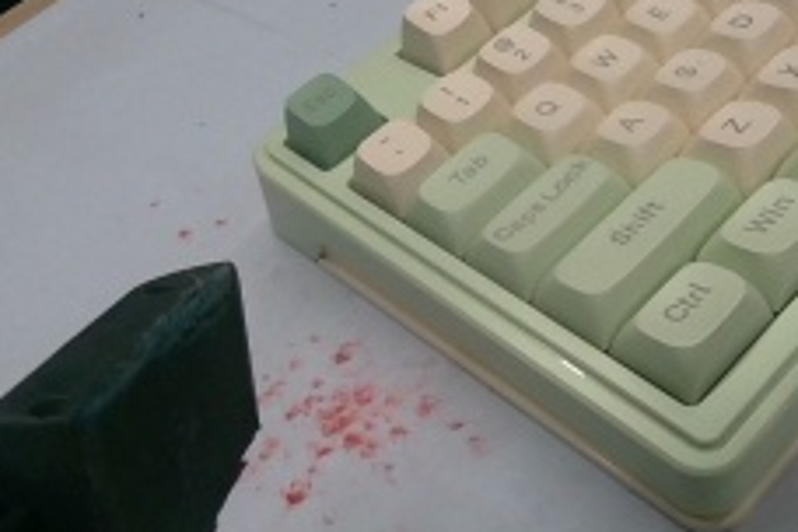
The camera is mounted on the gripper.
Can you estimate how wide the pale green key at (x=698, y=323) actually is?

2.2 centimeters

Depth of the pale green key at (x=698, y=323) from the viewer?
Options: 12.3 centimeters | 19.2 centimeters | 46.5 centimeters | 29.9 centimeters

12.3 centimeters

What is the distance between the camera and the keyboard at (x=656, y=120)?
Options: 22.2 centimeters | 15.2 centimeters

15.2 centimeters

